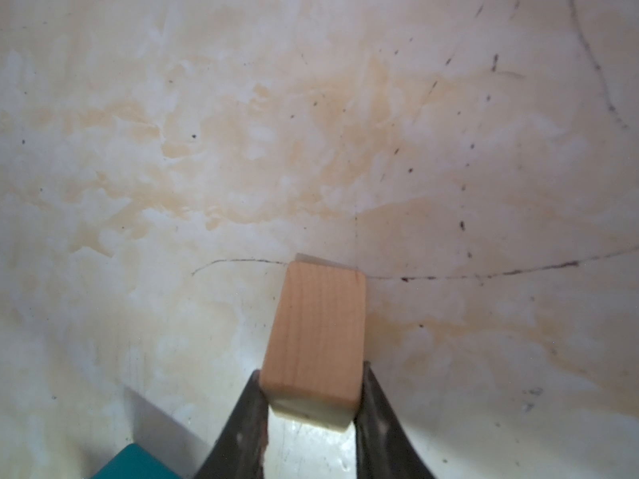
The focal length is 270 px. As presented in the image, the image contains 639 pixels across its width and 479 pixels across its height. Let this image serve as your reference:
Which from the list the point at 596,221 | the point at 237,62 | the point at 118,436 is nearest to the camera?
the point at 596,221

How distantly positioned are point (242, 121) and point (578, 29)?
0.113 metres

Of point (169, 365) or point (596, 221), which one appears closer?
point (596, 221)

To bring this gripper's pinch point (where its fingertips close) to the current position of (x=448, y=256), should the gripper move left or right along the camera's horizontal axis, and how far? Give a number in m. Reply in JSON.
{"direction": "right", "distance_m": 0.047}

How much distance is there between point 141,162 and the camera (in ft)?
0.387

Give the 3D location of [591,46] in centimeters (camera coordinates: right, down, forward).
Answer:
(8.1, -5.3, 8.2)

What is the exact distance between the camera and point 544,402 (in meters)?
0.090

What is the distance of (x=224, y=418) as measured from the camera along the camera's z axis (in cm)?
11.5

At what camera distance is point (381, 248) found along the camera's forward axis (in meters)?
0.098

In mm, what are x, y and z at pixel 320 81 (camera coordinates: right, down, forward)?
(0, -55, 99)

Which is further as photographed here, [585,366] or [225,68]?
[225,68]

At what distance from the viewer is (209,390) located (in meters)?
0.116

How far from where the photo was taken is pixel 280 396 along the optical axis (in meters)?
0.077

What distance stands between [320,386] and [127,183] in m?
0.117

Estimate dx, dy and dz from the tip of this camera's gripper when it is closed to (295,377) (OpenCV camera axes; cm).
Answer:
(-0.3, -1.1, -1.9)

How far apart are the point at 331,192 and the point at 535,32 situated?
78mm

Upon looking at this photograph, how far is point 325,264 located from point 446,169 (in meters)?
0.052

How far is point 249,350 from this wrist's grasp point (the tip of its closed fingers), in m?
0.029

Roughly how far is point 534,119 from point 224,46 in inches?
4.54

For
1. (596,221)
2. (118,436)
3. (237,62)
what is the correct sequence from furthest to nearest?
(118,436), (237,62), (596,221)

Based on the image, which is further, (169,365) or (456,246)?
(169,365)

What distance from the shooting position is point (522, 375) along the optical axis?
0.297 feet

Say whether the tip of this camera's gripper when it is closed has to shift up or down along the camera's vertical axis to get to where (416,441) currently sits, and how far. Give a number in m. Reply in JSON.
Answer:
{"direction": "down", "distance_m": 0.018}

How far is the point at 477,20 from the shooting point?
3.46 inches

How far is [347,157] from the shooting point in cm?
9.9

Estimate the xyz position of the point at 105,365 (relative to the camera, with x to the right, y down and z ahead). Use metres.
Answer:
(-0.105, 0.057, 0.128)

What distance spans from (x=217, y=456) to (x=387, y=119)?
103 mm
